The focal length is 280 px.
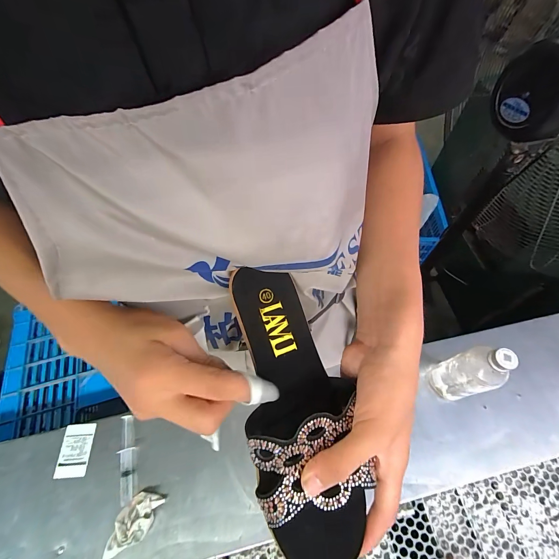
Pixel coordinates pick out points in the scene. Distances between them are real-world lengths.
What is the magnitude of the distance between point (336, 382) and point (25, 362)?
0.794 meters

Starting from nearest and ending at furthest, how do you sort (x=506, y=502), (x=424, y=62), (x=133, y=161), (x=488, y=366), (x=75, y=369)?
(x=133, y=161)
(x=424, y=62)
(x=488, y=366)
(x=506, y=502)
(x=75, y=369)

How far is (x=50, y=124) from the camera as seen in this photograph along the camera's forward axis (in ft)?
0.406

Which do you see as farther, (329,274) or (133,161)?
(329,274)

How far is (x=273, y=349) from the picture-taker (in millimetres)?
244

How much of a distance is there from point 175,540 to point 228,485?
102 millimetres

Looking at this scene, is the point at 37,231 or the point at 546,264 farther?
the point at 546,264

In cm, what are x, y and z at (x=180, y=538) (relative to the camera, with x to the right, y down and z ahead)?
(-15.0, 39.8, 42.1)

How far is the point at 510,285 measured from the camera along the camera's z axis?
3.568 ft

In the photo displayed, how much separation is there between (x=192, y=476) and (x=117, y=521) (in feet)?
0.385

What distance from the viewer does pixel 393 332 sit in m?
0.223

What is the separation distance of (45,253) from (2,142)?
0.186 feet

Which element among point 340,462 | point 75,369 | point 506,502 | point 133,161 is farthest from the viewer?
point 75,369

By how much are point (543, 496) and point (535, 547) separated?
0.257 ft

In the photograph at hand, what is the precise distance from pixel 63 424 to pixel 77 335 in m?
0.532

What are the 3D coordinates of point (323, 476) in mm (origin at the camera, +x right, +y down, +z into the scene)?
(31, 137, 189)

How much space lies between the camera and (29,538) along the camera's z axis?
429 mm

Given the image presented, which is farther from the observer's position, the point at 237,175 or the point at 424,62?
the point at 424,62

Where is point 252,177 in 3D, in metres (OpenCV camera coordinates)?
(-0.014, -0.053, 0.153)

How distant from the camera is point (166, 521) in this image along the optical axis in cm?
43.5

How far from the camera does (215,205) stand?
163 mm

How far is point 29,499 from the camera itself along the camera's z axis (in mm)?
455

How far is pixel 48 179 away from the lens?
13.8 centimetres
